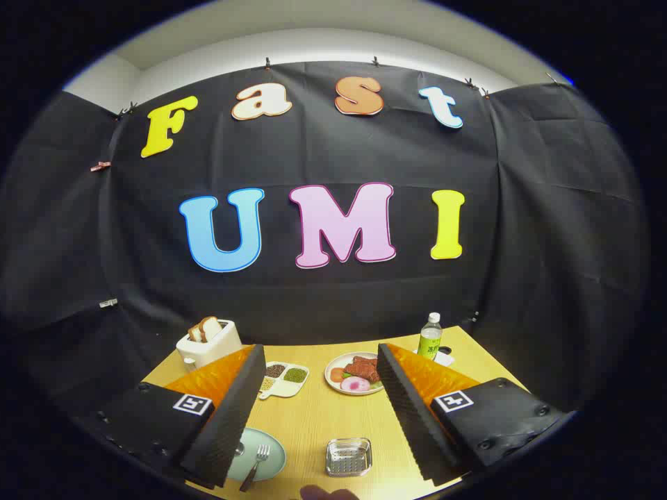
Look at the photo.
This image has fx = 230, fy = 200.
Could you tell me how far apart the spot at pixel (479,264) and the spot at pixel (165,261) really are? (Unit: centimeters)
130.5 cm

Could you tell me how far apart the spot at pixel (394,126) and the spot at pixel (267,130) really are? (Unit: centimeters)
46.9 cm

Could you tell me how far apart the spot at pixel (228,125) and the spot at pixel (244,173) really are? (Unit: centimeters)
26.3 cm

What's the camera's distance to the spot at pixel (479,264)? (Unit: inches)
32.5 in

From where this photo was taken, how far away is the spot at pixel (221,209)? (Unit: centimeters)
73.3 cm

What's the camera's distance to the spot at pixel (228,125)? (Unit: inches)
27.0 in

